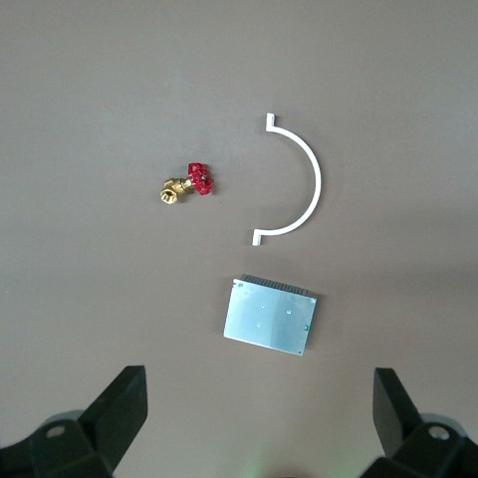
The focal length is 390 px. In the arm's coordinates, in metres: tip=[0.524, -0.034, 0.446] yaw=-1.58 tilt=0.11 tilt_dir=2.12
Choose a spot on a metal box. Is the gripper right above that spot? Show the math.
Metal box: pixel (271, 313)
Going straight down, the gripper lands at: (305, 240)
Offset right in the image ≈ -0.053 m
Offset up in the image ≈ -0.109 m
Image right, in the arm's axes = (cos(yaw), sin(yaw)) = (cos(-1.58), sin(-1.58)) = (-0.009, -1.000)
Image up, in the arm's axes = (-sin(yaw), cos(yaw)) = (1.000, -0.009)
Move = offset right × image right + offset up × image up = -0.053 × (-0.009, -1.000) + (-0.109) × (1.000, -0.009) = (-0.109, 0.054) m
Goal = tip + move = (0.524, -0.034) + (-0.109, 0.054) = (0.415, 0.020) m
Length of the move = √((-0.109)² + 0.054²) = 0.122 m
Lined up (within 0.02 m)? 0.122 ≥ 0.02, so no
